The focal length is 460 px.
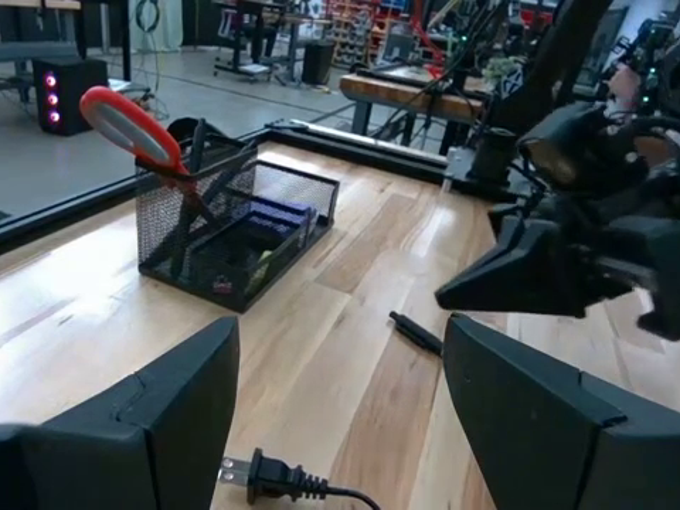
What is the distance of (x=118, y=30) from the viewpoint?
3.459m

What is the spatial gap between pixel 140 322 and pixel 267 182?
0.700 feet

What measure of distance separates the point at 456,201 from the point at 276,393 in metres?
0.450

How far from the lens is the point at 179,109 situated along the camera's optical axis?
126.15 inches

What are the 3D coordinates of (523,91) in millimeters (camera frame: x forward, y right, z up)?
(623, 241, 216)

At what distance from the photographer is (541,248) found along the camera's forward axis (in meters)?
0.271

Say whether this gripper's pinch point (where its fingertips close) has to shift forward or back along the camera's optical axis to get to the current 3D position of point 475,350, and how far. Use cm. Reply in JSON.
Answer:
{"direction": "back", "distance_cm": 1.8}

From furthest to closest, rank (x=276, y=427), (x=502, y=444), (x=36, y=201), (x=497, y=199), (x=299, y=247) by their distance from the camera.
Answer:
(x=36, y=201), (x=497, y=199), (x=299, y=247), (x=276, y=427), (x=502, y=444)

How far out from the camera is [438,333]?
37.2cm

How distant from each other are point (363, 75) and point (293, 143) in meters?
1.100

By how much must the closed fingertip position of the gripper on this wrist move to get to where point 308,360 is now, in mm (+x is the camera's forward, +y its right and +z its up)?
(206, -24, -53)

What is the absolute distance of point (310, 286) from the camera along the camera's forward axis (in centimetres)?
40.0

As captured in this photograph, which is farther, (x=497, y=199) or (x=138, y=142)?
(x=497, y=199)

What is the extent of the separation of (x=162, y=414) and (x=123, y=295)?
0.315 meters

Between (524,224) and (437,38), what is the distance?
7.738 feet

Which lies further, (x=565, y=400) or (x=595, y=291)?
(x=595, y=291)

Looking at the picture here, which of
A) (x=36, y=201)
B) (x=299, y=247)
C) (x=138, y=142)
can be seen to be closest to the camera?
(x=138, y=142)

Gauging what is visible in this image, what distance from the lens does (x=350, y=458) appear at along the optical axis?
0.829 ft

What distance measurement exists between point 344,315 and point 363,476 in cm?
14.4

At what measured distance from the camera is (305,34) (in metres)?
4.510

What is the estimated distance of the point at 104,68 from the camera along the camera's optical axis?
2.976m

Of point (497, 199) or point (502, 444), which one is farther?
point (497, 199)

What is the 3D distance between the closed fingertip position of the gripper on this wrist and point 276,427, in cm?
17.5

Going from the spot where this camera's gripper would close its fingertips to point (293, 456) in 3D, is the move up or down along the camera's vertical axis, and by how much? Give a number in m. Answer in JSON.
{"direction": "down", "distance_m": 0.090}

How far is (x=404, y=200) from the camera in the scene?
0.626 metres

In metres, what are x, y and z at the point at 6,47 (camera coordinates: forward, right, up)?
(2.743, -2.116, 1.319)

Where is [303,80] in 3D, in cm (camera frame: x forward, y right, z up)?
(451.2, -36.2, 172.4)
